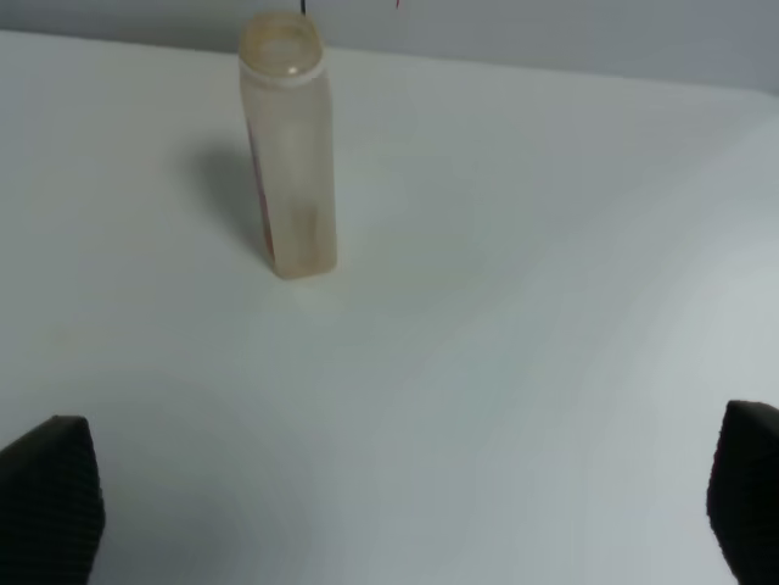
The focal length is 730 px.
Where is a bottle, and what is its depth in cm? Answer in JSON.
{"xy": [285, 85], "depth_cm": 34.1}
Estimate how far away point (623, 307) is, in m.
0.492
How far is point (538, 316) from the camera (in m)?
0.482
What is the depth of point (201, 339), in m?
0.450
